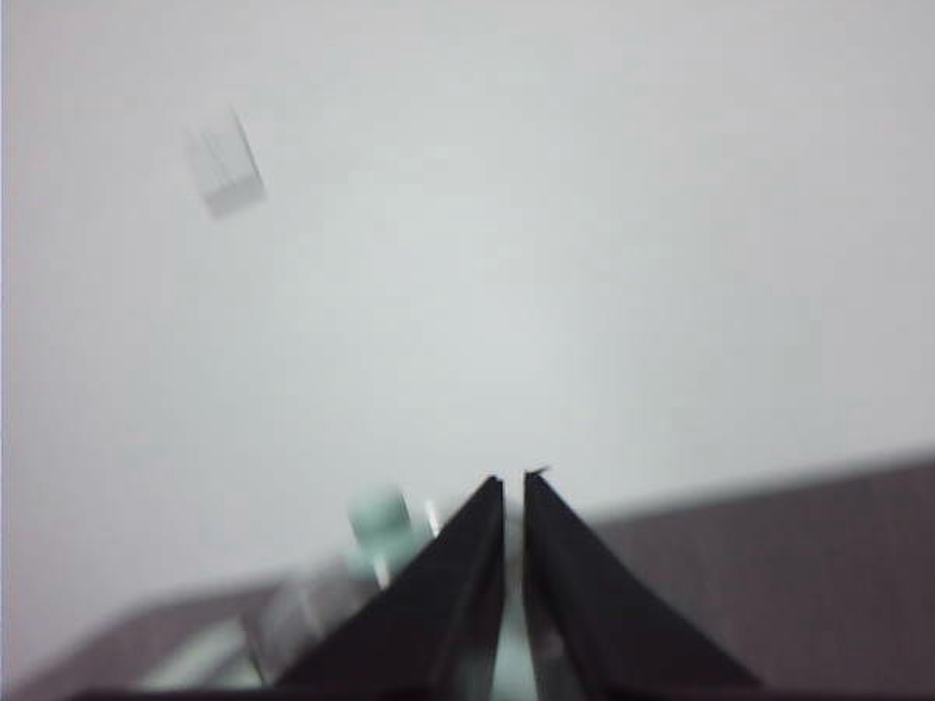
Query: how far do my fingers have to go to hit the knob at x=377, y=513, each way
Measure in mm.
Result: left by 71, down by 154 and forward by 209
